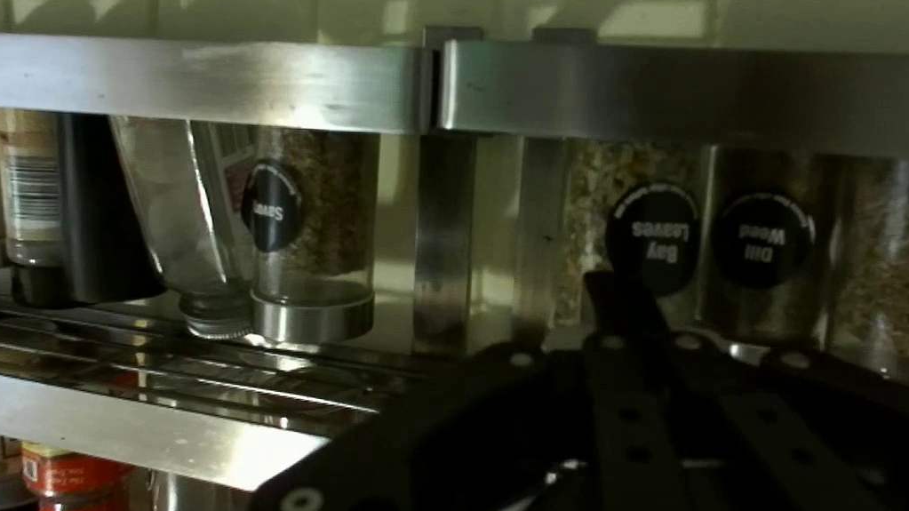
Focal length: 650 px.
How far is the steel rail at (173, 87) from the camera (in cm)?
20.5
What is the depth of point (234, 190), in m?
0.247
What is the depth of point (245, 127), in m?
0.249
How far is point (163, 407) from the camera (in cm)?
22.6
